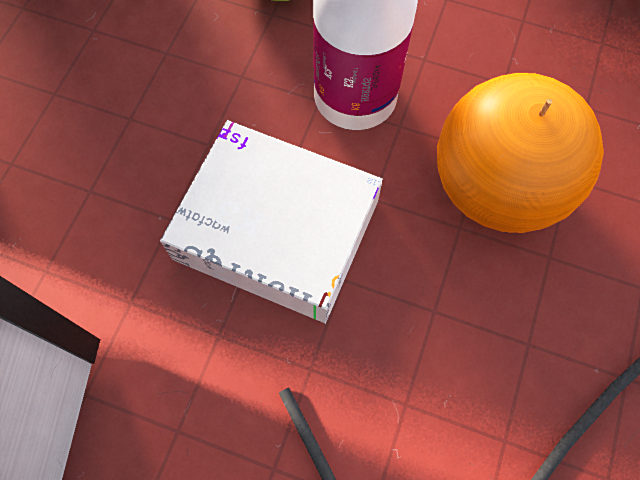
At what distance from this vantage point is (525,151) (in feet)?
0.894

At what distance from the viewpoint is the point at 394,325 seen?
1.032 feet

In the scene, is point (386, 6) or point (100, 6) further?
point (100, 6)

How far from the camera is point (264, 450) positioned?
0.960 ft

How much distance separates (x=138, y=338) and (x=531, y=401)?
0.650ft

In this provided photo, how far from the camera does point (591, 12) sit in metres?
0.387

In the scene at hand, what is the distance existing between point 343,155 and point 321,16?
0.282 feet

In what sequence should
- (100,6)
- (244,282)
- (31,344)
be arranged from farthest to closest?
1. (100,6)
2. (244,282)
3. (31,344)

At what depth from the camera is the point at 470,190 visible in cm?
29.0

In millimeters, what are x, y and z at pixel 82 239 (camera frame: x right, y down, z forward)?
(-128, 0, 331)

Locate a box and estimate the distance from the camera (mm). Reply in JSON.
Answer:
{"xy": [273, 220], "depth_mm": 303}

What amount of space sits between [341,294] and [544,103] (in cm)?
13.4

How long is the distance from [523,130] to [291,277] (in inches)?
4.92

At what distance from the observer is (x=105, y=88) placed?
0.366m

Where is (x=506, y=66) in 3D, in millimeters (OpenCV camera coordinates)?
(113, -105, 372)

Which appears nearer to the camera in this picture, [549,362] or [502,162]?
[502,162]

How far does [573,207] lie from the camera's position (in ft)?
0.954

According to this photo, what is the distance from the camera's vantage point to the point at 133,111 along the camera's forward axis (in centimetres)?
36.0
